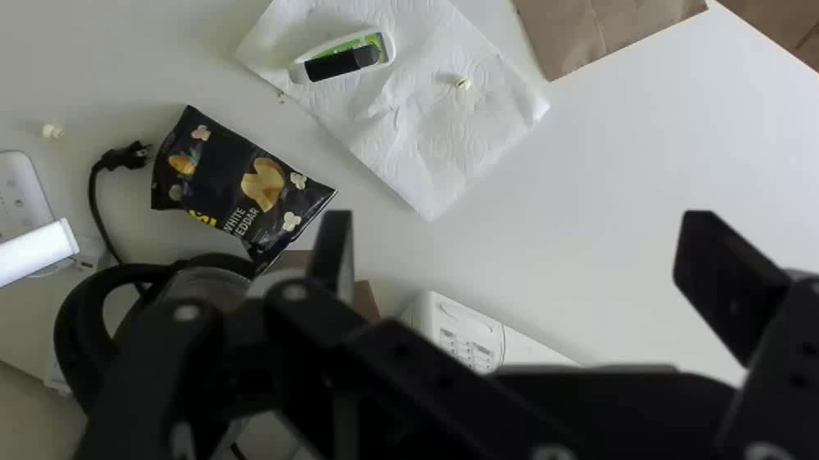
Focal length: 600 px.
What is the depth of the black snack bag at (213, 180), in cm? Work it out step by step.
Actual size ≈ 16.7 cm
Edge pixels: (158, 148), (302, 233)
Size in the image = sqrt((302 - 158)^2 + (233 - 148)^2) = 167 px
Distance = focal length * actual size / size in the image = 600 * 16.7 / 167 = 60.0 cm
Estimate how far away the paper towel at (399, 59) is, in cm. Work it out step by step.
Actual size ≈ 18.0 cm
Edge pixels: (334, 136), (449, 1)
Size in the image = sqrt((449 - 334)^2 + (136 - 1)^2) = 177 px
Distance = focal length * actual size / size in the image = 600 * 18.0 / 177 = 61.0 cm
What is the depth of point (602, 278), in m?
0.684
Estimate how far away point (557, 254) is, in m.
0.677
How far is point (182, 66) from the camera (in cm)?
62.1
